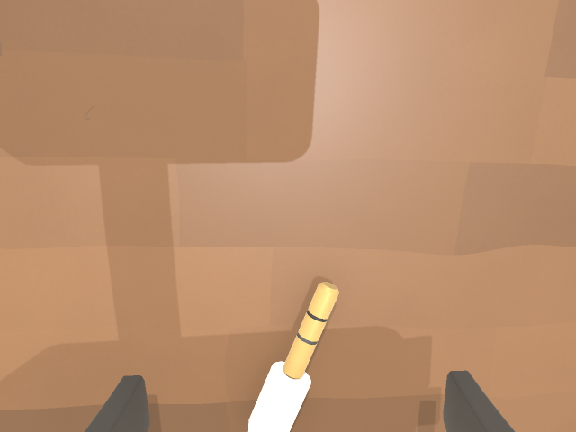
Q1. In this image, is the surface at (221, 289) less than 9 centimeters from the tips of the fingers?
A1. yes

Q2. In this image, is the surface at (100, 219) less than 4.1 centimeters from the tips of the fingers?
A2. no

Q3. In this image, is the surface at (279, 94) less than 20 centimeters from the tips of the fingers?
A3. yes

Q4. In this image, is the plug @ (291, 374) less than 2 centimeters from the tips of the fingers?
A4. yes

